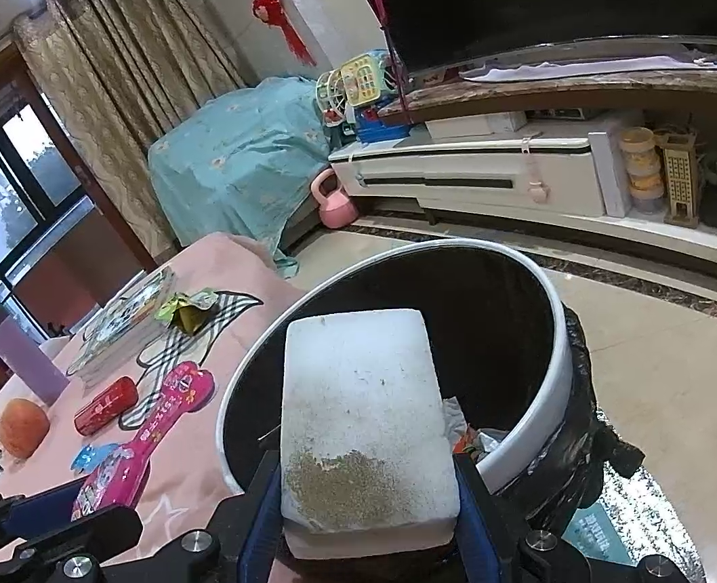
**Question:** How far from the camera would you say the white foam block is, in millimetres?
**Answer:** 109 mm

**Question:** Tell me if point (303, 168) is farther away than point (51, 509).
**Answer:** yes

